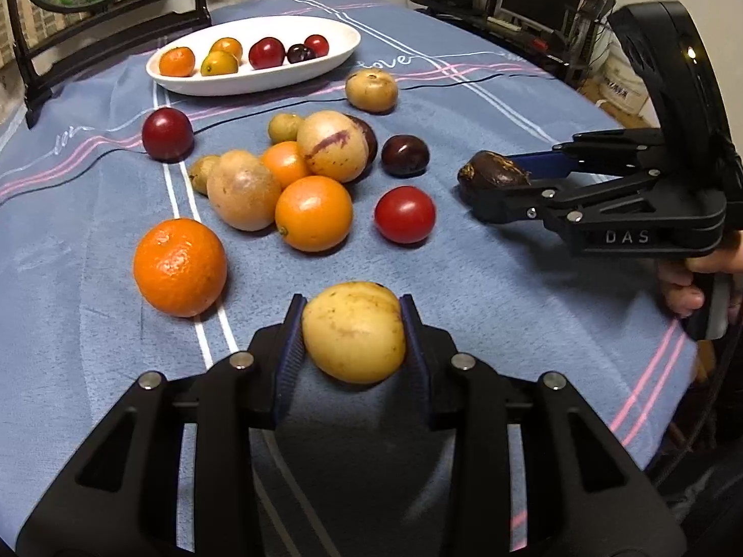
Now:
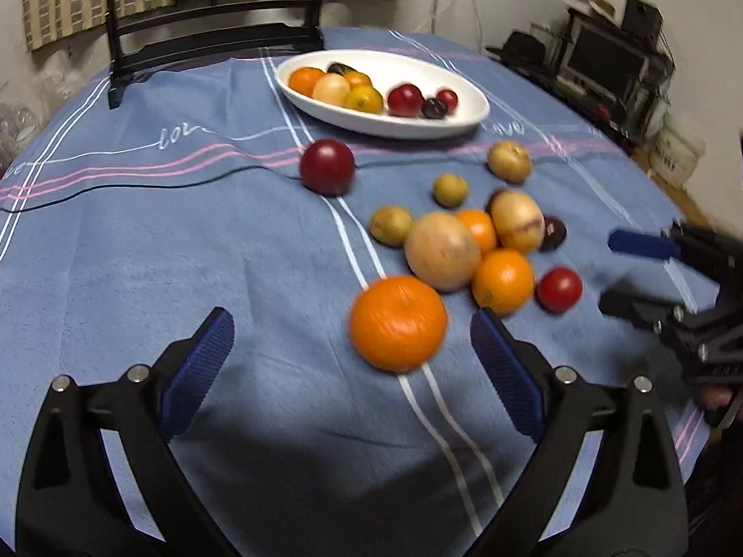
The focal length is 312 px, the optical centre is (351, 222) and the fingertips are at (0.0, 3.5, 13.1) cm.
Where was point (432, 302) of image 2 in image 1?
[198, 238]
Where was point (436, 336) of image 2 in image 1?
[202, 273]
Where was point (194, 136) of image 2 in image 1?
[77, 136]
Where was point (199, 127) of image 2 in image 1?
[81, 127]
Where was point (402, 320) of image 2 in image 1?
[159, 260]
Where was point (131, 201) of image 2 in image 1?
[27, 203]
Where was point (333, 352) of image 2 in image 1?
[141, 302]
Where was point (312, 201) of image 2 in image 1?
[153, 169]
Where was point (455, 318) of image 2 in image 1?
[263, 260]
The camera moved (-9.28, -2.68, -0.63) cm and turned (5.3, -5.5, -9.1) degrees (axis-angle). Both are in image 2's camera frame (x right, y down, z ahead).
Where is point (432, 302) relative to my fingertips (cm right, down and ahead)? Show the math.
Same point in image 1: (198, 238)
Lens distortion: too large to triangulate
Depth ≈ 13.1 cm
Right of the camera ≈ 3.6 cm
Down from the camera ≈ 3.5 cm
Offset = (right, down, depth) - fingertips = (3.6, 3.5, 13.1) - (0.0, 3.5, 13.1) = (3.6, 0.0, 0.0) cm
Between the fingers? maybe
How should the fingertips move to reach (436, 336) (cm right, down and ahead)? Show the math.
Same point in image 1: (202, 273)
Lens distortion: too large to triangulate
Depth ≈ 12.5 cm
Right of the camera ≈ 3.7 cm
Down from the camera ≈ 4.9 cm
Offset = (right, down, depth) - fingertips = (3.7, 4.9, 12.5) - (0.0, 3.5, 13.1) = (3.7, 1.4, -0.6) cm
Between the fingers? maybe
